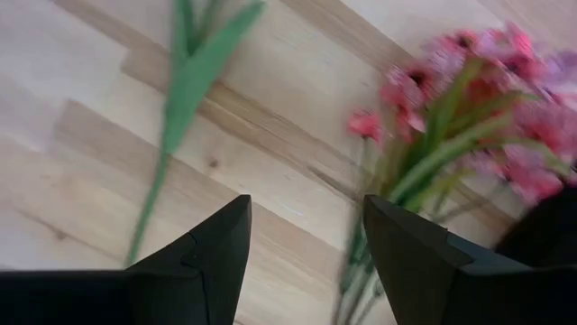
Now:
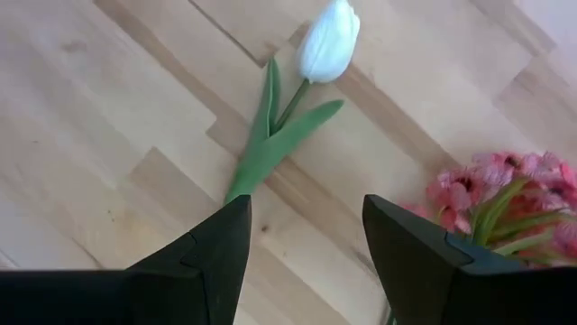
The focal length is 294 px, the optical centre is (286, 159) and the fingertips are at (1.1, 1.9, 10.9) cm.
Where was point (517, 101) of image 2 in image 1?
out of view
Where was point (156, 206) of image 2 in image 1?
[93, 161]
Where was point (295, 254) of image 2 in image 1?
[252, 183]
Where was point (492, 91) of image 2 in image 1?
out of view
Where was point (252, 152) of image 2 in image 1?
[178, 82]
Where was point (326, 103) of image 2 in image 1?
[246, 8]
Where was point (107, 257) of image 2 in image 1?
[60, 221]
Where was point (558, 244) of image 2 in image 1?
[518, 125]
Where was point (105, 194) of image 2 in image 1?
[32, 158]
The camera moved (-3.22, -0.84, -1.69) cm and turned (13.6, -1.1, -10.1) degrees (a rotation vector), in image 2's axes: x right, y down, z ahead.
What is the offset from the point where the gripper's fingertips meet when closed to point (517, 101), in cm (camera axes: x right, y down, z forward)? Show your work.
In image 1: out of view, so can't triangulate
Estimated depth ≈ 19.4 cm
Right of the camera ≈ 15.5 cm
Down from the camera ≈ -3.9 cm
Offset = (right, down, depth) - fingertips = (15.5, -3.9, 19.4) - (1.1, 1.9, 10.9) = (14.4, -5.8, 8.5) cm
Is that point where the fingertips would close? no
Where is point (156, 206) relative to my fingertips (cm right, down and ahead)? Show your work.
In image 1: (93, 161)
Lens distortion: small
Without the rotation = (93, 161) rotated by (-13.6, 1.1, 10.1) degrees = (94, 197)
Disparity in x = 94 - 156 = -62 px
Pixels from centre = 94 - 286 = -192 px
Depth = (focal length × move right - pixels from centre × move ahead) / disparity = (294 × (-3.22) - (-192) × (-1.69)) / (-62) = (-946.68 - 324.48) / (-62) = -1271.16 / (-62) = 20.5 cm
Right of the camera = (x - centre x) × depth / focal length = (156 - 286) × 20.5 / 294 = -9.1 cm
Down from the camera = (y - centre y) × depth / focal length = (206 - 159) × 20.5 / 294 = 3.3 cm
Offset = (right, down, depth) - fingertips = (-9.1, 3.3, 20.5) - (1.1, 1.9, 10.9) = (-10.2, 1.4, 9.6) cm
Is that point where the fingertips would close? no
